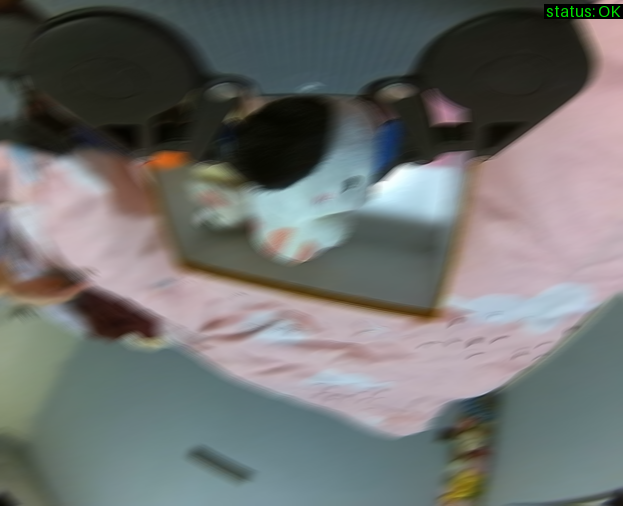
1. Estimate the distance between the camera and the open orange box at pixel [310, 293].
about 28.0 centimetres
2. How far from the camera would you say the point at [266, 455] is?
about 147.4 centimetres
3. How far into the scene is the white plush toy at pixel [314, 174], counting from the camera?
about 11.2 centimetres
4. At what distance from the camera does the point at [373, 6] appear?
about 3.6 centimetres
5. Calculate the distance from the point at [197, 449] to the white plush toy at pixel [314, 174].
about 206.5 centimetres
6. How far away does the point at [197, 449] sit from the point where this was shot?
about 146.8 centimetres
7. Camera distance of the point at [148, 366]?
about 185.1 centimetres
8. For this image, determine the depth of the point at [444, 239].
about 27.1 centimetres
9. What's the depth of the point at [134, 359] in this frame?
about 187.0 centimetres
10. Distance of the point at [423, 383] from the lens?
about 55.7 centimetres
